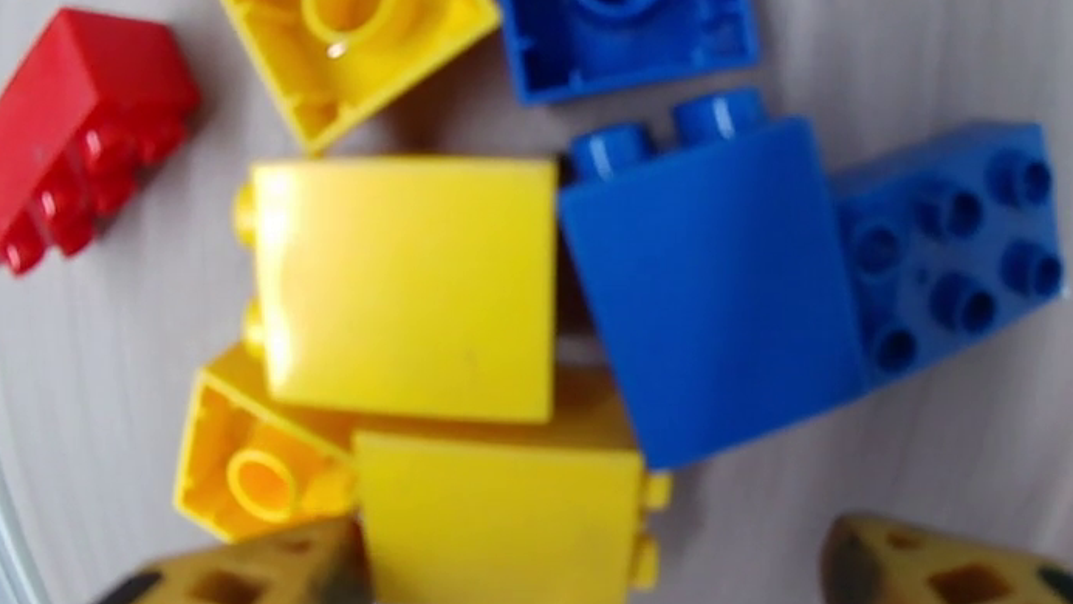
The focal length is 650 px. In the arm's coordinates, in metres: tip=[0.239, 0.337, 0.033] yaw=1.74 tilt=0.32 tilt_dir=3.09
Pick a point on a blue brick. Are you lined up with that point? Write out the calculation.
Blue brick: pixel (705, 285)
Where the gripper would land: (622, 559)
Error right in the image: about 0.010 m
Error up in the image: about 0.044 m
Image right, in the arm's axes = (cos(yaw), sin(yaw)) = (cos(1.74), sin(1.74)) = (-0.168, 0.986)
Image up, in the arm's axes = (-sin(yaw), cos(yaw)) = (-0.986, -0.168)
Move = error right * image right + error up * image up = 0.010 * (-0.168, 0.986) + 0.044 * (-0.986, -0.168) = (-0.045, 0.002) m
Goal = tip + move = (0.239, 0.337) + (-0.045, 0.002) = (0.194, 0.339) m
Distance to move = sqrt((-0.045)^2 + 0.002^2) = 0.045 m
Lined up (within 0.02 m)? 0.045 >= 0.02, so no
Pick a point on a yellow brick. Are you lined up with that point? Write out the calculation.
Yellow brick: pixel (505, 528)
Where the gripper would land: (622, 559)
Error right in the image: about -0.018 m
Error up in the image: about 0.010 m
Image right, in the arm's axes = (cos(yaw), sin(yaw)) = (cos(1.74), sin(1.74)) = (-0.168, 0.986)
Image up, in the arm's axes = (-sin(yaw), cos(yaw)) = (-0.986, -0.168)
Move = error right * image right + error up * image up = -0.018 * (-0.168, 0.986) + 0.010 * (-0.986, -0.168) = (-0.007, -0.019) m
Goal = tip + move = (0.239, 0.337) + (-0.007, -0.019) = (0.232, 0.318) m
Distance to move = sqrt((-0.007)^2 + (-0.019)^2) = 0.02025 m
Lined up (within 0.02 m)? 0.02025 >= 0.02, so no
